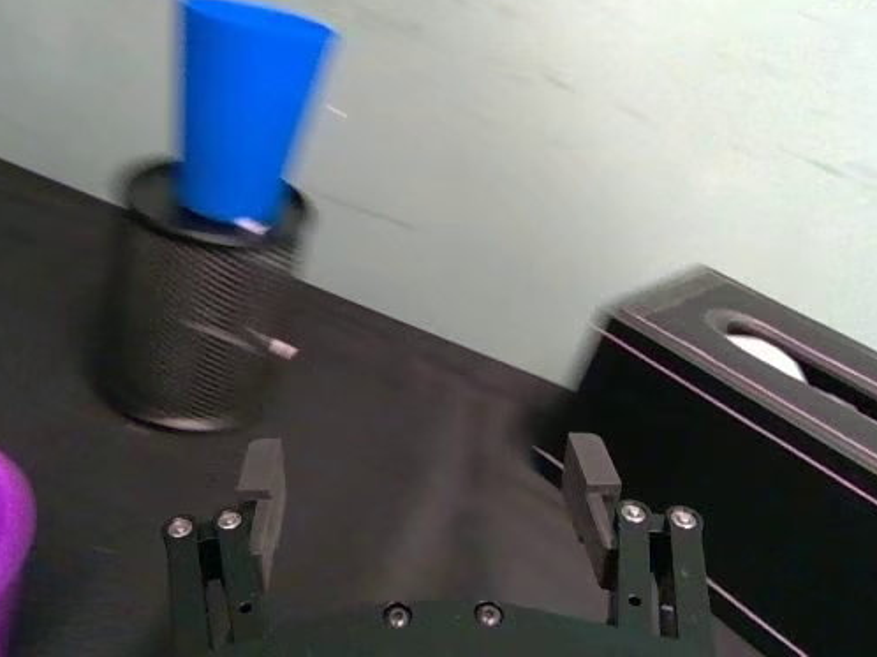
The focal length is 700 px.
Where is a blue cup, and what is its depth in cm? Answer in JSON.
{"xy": [252, 59], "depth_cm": 25.0}
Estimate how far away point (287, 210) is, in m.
0.31
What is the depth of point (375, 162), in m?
0.69
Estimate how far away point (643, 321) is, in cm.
30.3
